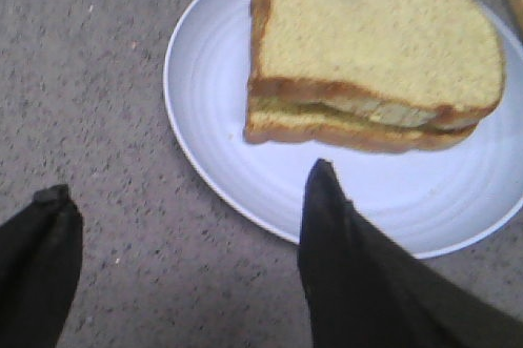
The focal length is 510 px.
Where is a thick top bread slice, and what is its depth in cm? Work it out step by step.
Location: (383, 45)
Edge pixels: (253, 17), (504, 71)
Size in pixels = sqrt((504 - 253)^2 + (71 - 17)^2) = 257 px
Physical size: about 14.3 cm
Depth = focal length * physical size / size in pixels = 510 * 14.3 / 257 = 28.4 cm
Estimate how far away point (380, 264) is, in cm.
8.4
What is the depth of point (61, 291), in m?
0.102
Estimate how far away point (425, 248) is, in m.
0.262
